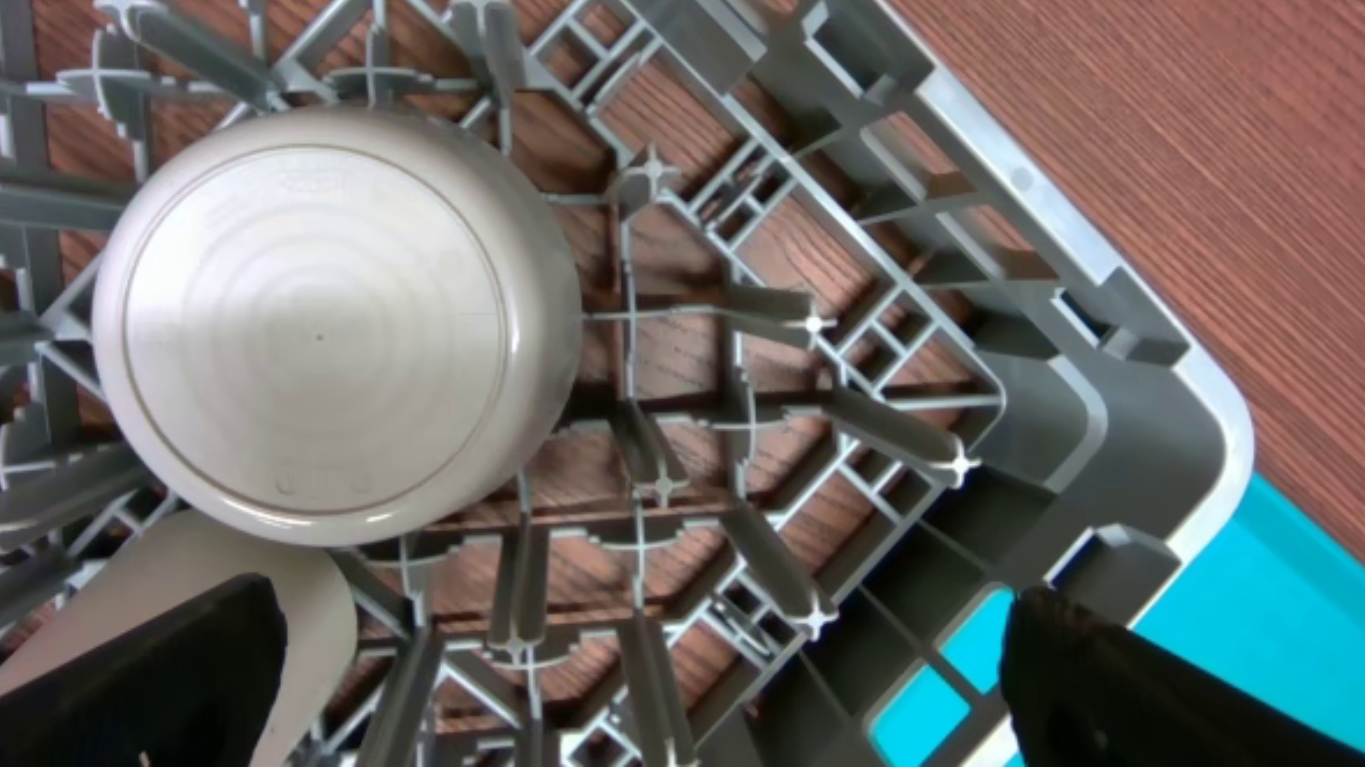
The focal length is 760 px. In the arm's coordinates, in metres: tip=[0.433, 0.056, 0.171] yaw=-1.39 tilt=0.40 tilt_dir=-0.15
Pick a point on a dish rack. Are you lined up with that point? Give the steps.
Dish rack: pixel (1048, 469)
Where the gripper would land: (576, 416)
Gap right in the picture ≈ 0.146 m
Gap up in the picture ≈ -0.012 m
Picture right, in the arm's axes = (cos(yaw), sin(yaw)) = (cos(-1.39), sin(-1.39)) = (0.180, -0.984)
Picture up, in the arm's axes = (-sin(yaw), cos(yaw)) = (0.984, 0.180)
Move = gap right × picture right + gap up × picture up = 0.146 × (0.180, -0.984) + (-0.012) × (0.984, 0.180) = (0.014, -0.146) m
Target = tip + move = (0.433, 0.056) + (0.014, -0.146) = (0.447, -0.090) m
Length of the move = √(0.014² + (-0.146)²) = 0.147 m
Lined up (within 0.02 m)? 0.147 ≥ 0.02, so no
